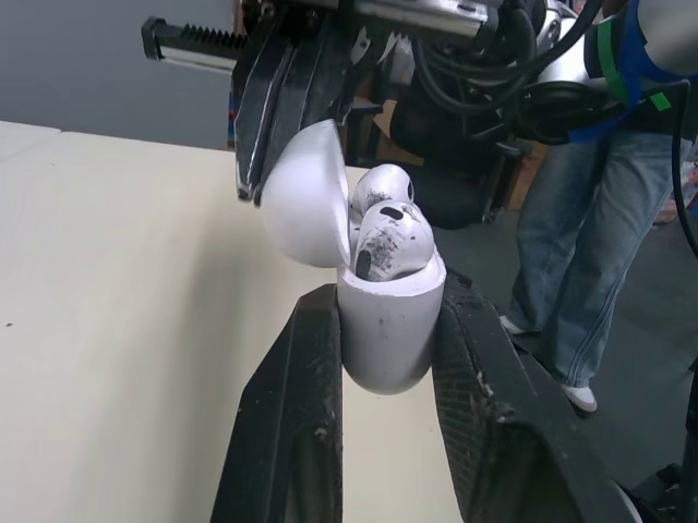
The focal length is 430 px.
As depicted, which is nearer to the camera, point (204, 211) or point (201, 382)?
point (201, 382)

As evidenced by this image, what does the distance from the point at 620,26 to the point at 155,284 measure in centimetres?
32.0

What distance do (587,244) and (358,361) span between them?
112.1 centimetres

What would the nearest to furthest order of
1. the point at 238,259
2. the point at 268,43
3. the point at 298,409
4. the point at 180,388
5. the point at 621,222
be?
1. the point at 298,409
2. the point at 268,43
3. the point at 180,388
4. the point at 238,259
5. the point at 621,222

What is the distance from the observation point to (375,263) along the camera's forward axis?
7.5cm

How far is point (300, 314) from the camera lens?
7.5 centimetres

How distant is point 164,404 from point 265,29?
165 mm

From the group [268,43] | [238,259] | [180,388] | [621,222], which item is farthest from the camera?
[621,222]

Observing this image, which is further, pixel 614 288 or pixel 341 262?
pixel 614 288

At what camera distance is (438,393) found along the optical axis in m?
0.08

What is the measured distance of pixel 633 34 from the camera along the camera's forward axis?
0.23m

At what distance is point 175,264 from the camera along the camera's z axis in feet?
0.99

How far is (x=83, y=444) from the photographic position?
0.17 m

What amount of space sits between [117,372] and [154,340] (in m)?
0.03

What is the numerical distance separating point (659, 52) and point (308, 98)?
0.22 metres

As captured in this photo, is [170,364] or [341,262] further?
[170,364]

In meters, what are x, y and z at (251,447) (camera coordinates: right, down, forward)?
(-0.014, 0.025, 0.058)

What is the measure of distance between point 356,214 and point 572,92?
238 mm

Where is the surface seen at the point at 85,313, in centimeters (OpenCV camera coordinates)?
(-15.3, 2.9, 24.4)

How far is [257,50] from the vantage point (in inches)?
4.76

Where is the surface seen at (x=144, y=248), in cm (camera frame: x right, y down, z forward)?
(-15.3, -1.0, 31.4)

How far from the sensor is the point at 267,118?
0.11 m

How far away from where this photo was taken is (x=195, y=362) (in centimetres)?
22.3
